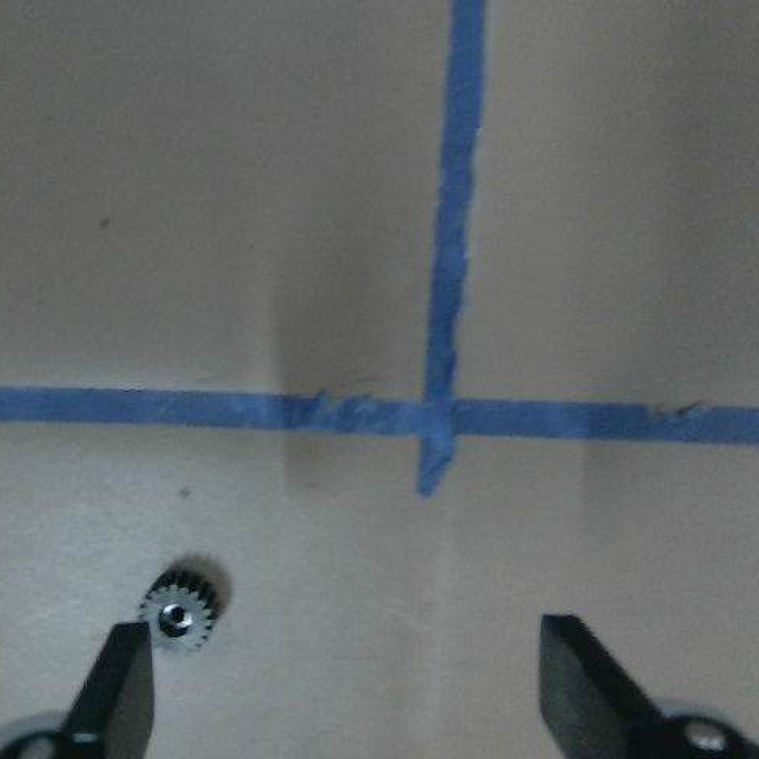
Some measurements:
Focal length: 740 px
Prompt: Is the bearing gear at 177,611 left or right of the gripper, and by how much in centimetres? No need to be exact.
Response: 4 left

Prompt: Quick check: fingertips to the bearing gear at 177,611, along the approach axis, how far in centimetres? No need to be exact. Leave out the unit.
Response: 5

